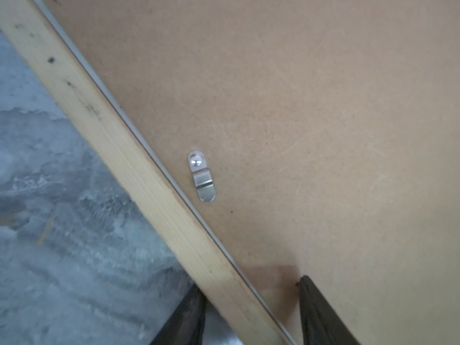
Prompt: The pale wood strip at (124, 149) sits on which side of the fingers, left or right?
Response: left

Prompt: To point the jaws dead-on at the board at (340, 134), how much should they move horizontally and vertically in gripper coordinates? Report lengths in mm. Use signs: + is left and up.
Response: -51, 59

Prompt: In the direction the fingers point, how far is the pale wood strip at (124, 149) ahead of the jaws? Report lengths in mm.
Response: 16

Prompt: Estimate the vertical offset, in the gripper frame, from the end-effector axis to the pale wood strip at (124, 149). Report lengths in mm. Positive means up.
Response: 62

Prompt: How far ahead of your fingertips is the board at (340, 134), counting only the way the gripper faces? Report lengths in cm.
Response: 4.5

